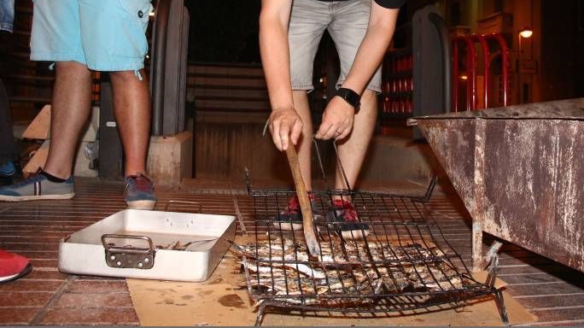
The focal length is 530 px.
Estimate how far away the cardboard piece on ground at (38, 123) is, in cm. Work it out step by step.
Edge pixels: (49, 104), (23, 139)
Real size ≈ 36.6 cm
Size in the image = sqrt((49 - 23)^2 + (139 - 104)^2) = 44 px
Distance = focal length * real size / size in the image = 530 * 36.6 / 44 = 440.9 cm
